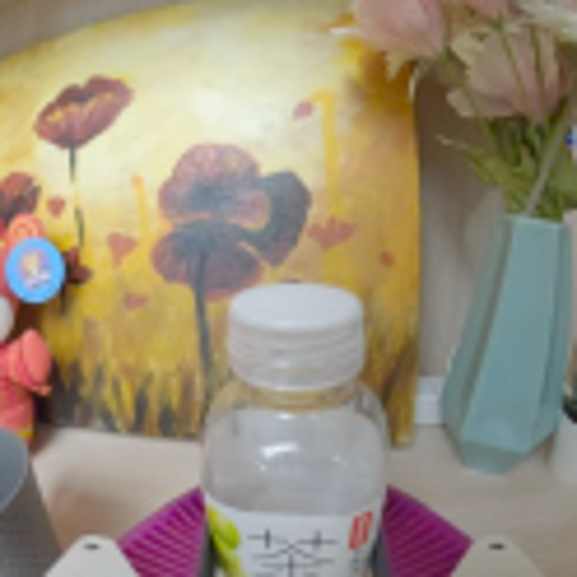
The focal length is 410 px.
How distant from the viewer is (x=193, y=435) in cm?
32.6

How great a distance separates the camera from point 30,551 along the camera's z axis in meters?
0.130

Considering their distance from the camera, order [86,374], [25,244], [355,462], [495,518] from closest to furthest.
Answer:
[355,462] < [495,518] < [25,244] < [86,374]

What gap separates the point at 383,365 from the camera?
0.314m

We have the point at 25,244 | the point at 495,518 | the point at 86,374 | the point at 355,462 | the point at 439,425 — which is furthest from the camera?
the point at 439,425

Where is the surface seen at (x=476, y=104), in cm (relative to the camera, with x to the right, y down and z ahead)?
(12.7, -12.8, 23.5)

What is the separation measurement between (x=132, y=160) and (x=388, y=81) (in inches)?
8.69

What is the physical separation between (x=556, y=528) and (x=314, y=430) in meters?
0.258

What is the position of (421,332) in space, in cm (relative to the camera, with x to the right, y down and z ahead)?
(13.5, 4.3, 39.8)

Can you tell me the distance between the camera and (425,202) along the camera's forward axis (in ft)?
1.221

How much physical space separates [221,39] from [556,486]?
0.474 m

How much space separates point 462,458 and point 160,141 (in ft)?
1.187

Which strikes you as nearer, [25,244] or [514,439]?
[514,439]

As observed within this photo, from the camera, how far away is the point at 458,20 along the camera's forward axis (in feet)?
0.645

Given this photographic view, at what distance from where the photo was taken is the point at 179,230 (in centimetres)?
31.4

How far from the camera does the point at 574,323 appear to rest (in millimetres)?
392

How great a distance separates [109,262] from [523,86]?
1.111ft

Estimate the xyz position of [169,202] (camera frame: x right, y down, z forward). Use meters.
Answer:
(-0.095, -0.070, 0.313)

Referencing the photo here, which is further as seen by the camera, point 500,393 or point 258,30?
point 258,30

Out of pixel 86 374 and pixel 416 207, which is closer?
pixel 416 207

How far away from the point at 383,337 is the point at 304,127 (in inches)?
6.94

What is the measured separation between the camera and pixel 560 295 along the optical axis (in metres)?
0.233

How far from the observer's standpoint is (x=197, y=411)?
0.323 meters
